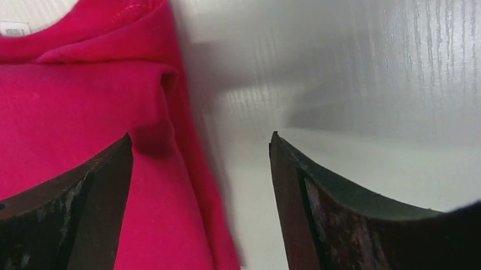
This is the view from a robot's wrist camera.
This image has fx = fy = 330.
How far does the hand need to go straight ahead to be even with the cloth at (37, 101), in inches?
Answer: Around 1.0 inches forward.
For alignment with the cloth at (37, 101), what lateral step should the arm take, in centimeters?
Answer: It's 8.3 centimeters left.
